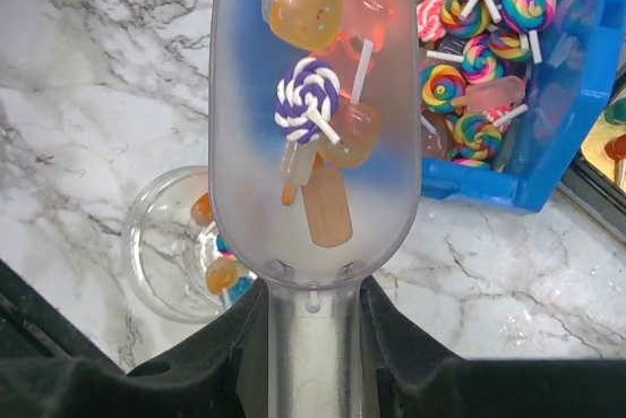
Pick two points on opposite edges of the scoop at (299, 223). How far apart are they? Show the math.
True span ≈ 5.3 cm
Opposite edges: (217, 223), (411, 223)
Span in pixels = 411 - 217 = 194 px
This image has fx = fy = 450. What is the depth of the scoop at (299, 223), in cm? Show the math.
Depth = focal length * true span / span in pixels = 450 * 5.3 / 194 = 12.3 cm
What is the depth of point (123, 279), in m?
0.298
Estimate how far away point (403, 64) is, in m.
0.126
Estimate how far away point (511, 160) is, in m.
0.230
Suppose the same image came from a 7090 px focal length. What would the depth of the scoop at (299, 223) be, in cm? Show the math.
Depth = focal length * true span / span in pixels = 7090 * 5.3 / 194 = 193.7 cm
